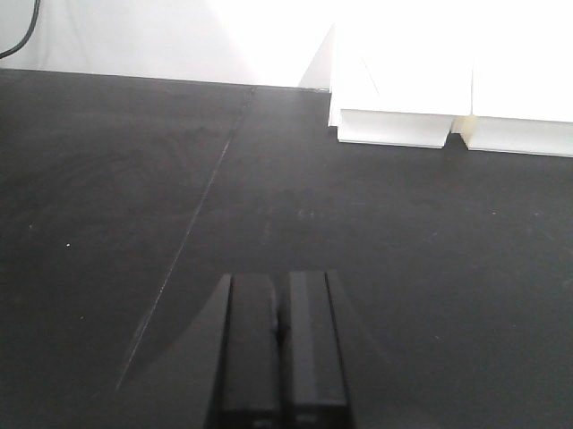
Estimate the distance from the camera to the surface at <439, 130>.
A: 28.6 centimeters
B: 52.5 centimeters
B
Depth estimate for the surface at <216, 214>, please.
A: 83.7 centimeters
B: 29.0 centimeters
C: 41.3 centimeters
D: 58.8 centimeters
C
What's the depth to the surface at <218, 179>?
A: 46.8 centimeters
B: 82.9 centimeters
A
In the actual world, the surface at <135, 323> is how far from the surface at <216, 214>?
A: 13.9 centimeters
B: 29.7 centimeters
A
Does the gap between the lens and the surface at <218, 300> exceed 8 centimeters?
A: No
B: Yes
B
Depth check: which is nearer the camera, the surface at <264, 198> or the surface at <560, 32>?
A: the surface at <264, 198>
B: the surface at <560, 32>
A
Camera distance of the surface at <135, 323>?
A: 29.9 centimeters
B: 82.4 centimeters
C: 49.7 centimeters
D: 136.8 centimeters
A
